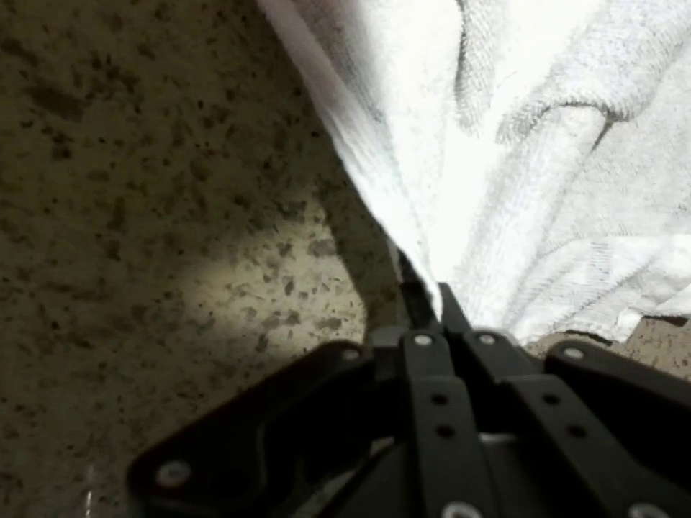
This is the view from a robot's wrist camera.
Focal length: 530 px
<question>does pixel column 326, row 157 sit further than 10 cm away from the lens
Answer yes or no.</question>
<answer>Yes.</answer>
<question>does pixel column 434, row 371 sit further than 5 cm away from the lens
Answer yes or no.</question>
<answer>Yes.</answer>
<question>Depth to pixel column 57, row 78, please. Tell me briefly.</question>
<answer>That's 16.0 cm.</answer>
